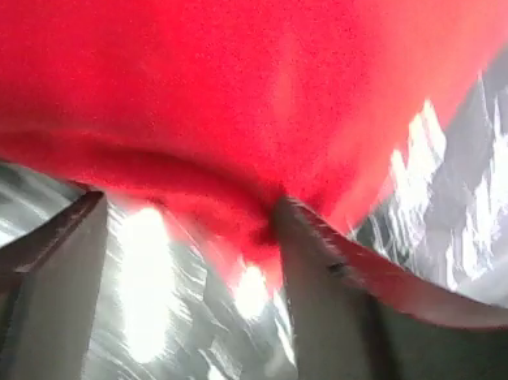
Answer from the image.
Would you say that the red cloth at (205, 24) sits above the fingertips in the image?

yes

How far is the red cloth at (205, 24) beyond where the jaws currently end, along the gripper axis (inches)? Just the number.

1.6

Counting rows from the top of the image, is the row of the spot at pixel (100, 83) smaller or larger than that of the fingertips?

smaller

